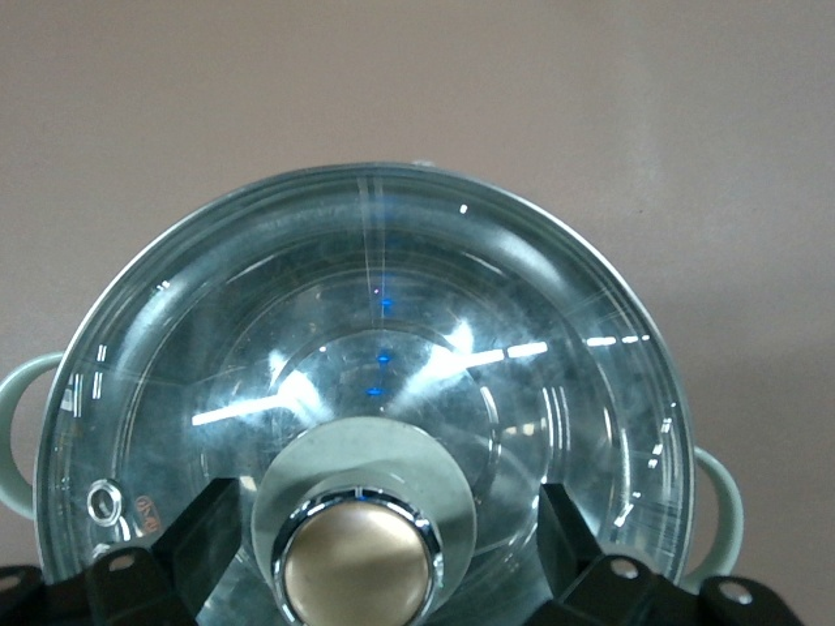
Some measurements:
forward reach from the gripper tips to the lid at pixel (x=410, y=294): 0.04 m.
horizontal and vertical fingertip correction for the lid: 0.01 m to the right, then 0.07 m up.
